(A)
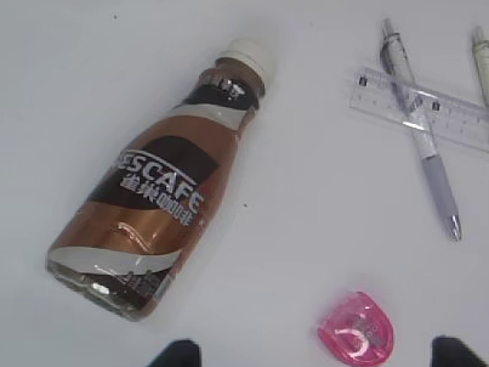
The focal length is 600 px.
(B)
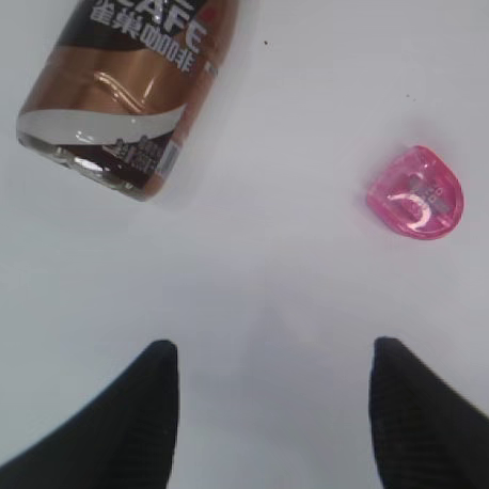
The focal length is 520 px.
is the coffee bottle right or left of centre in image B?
left

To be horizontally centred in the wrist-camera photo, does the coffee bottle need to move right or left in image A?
right

